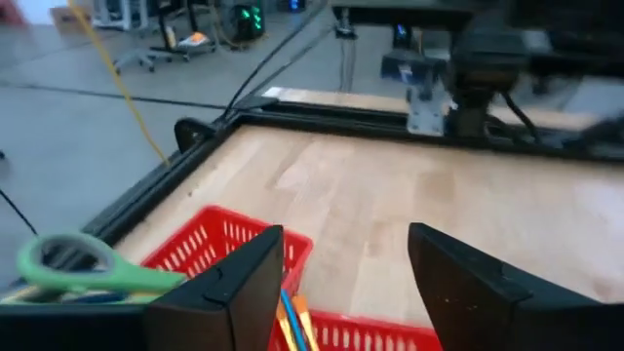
Tell me how far into the scene the spot at [508, 30] sits, measured from the camera. (Unit: centimeters) Answer: 39.0 cm
Camera-to-spot at [280, 72] range (centimeters)? Answer: 330.3 cm
From this vantage point, how far off is the spot at [395, 280] (centimeters)? Answer: 28.9 cm
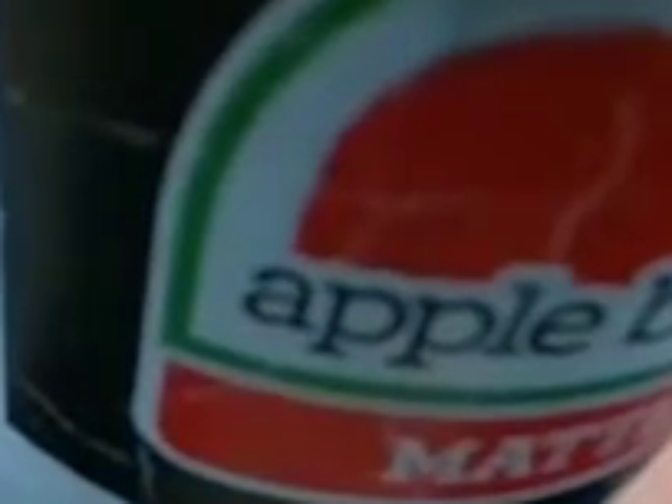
Tell me how far into the scene the spot at [410, 41] sits, measured from the camera. (Unit: centimeters) Answer: 3.9 cm
Camera-to-spot at [140, 380] range (centimeters)? Answer: 5.1 cm
From this vantage point, how far off is the spot at [578, 373] (centimeters)? Answer: 5.2 cm
